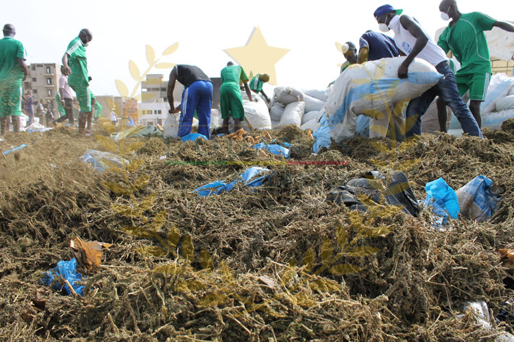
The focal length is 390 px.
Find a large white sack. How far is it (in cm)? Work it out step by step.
Location: (374, 92)
Edges: (326, 115), (433, 66)
Size in the image = sqrt((433 - 326)^2 + (115 - 66)^2) = 118 px
True size: about 126.8 cm
Depth = focal length * true size / size in the image = 390 * 126.8 / 118 = 419.1 cm
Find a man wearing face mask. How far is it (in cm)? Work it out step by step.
Location: (432, 55)
Edges: (388, 5), (471, 135)
Size in the image = sqrt((471 - 388)^2 + (135 - 5)^2) = 154 px
True size: about 179.7 cm
Depth = focal length * true size / size in the image = 390 * 179.7 / 154 = 455.1 cm
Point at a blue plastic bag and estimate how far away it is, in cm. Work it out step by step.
Location: (230, 186)
Edges: (192, 191), (268, 170)
Size in the image = sqrt((268 - 192)^2 + (191 - 170)^2) = 79 px
True size: about 63.5 cm
Depth = focal length * true size / size in the image = 390 * 63.5 / 79 = 313.5 cm
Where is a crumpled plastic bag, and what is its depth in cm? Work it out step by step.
Location: (442, 200)
Edges: (433, 180), (447, 219)
Size in the image = sqrt((447 - 433)^2 + (219 - 180)^2) = 41 px
True size: about 29.7 cm
Depth = focal length * true size / size in the image = 390 * 29.7 / 41 = 282.5 cm
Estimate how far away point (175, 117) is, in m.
5.944
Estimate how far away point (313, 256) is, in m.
2.178
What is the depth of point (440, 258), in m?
2.188
